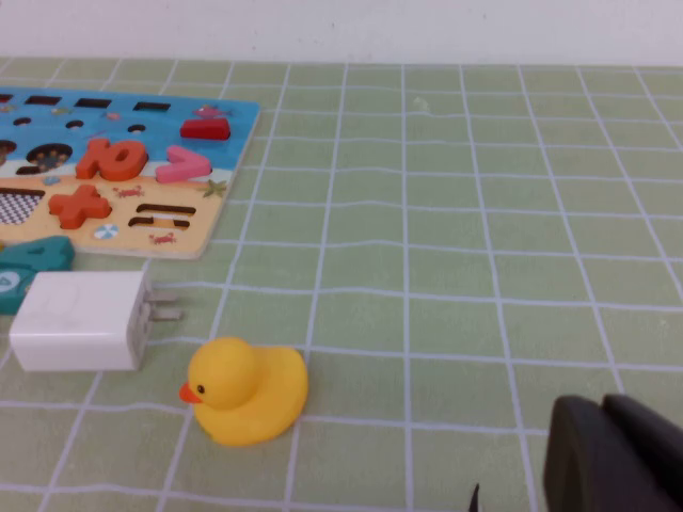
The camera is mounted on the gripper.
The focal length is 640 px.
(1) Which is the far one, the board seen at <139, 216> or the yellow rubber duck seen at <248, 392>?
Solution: The board
